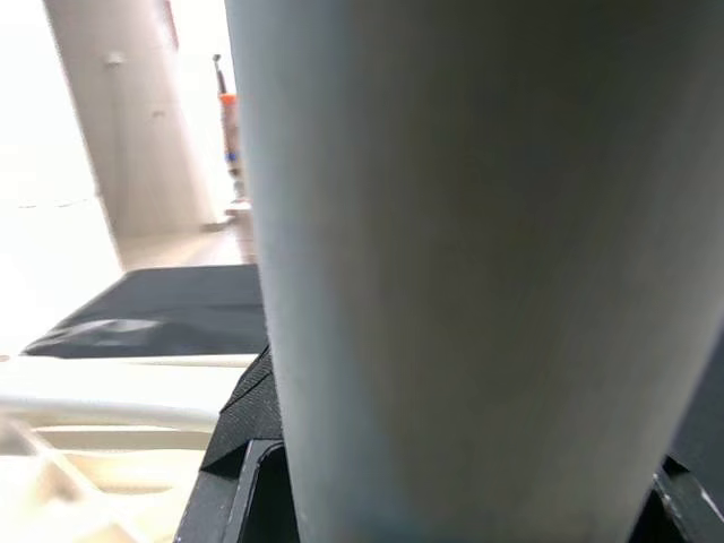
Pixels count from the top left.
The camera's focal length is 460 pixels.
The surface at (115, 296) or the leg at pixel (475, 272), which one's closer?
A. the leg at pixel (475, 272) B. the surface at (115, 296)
A.
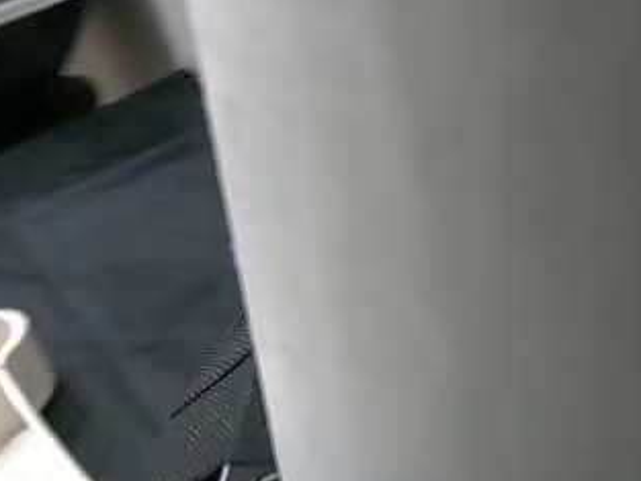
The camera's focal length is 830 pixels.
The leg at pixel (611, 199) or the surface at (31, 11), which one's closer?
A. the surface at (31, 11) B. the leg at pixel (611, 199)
B.
